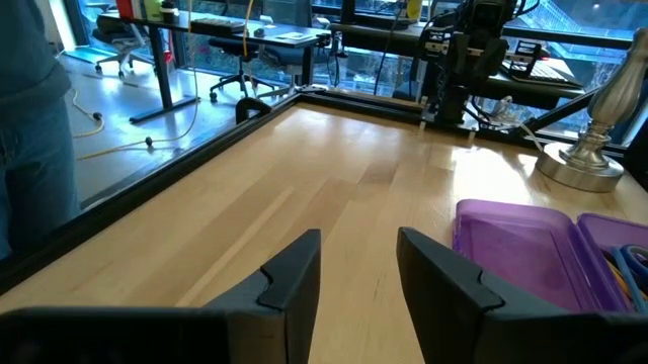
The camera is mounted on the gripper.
Estimate depth: point (235, 152).
Answer:
Approx. 22.2 inches.
Point (4, 281) vs point (589, 253): is the first one nearer the camera? Write 1 for yes and 0 for no.
Answer:
1
Depth order question: does the box @ (552, 248) come after point (138, 128) going away from the camera? Write 1 for yes and 0 for no.
Answer:
0
What's the depth of point (335, 198) in this frame?
Answer:
Approx. 18.6 inches.
between point (590, 15) and point (248, 164) which is further from camera
Answer:
Point (590, 15).
distance from the box @ (552, 248) to point (4, 281)?
Answer:
Approx. 23.1 inches.
